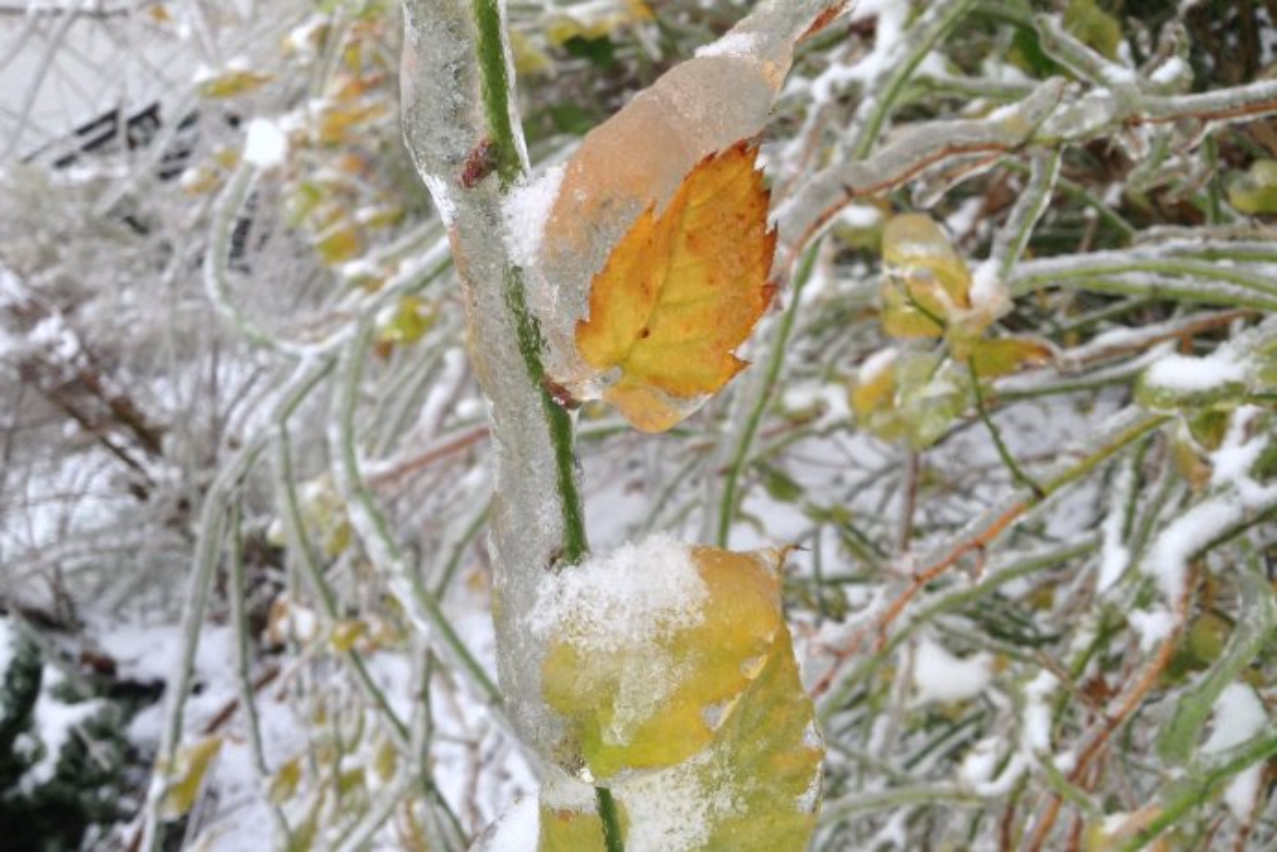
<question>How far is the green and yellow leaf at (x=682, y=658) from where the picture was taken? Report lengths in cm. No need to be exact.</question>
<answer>about 19 cm</answer>
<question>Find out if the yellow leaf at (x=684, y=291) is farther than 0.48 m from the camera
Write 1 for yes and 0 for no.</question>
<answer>0</answer>
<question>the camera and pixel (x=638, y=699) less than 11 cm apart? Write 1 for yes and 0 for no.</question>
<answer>0</answer>
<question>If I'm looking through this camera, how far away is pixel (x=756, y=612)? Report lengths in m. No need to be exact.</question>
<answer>about 0.19 m</answer>
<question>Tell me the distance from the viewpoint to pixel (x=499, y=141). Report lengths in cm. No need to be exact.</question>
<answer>about 18 cm</answer>
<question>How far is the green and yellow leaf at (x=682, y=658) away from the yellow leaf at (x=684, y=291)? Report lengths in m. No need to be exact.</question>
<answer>about 0.04 m</answer>
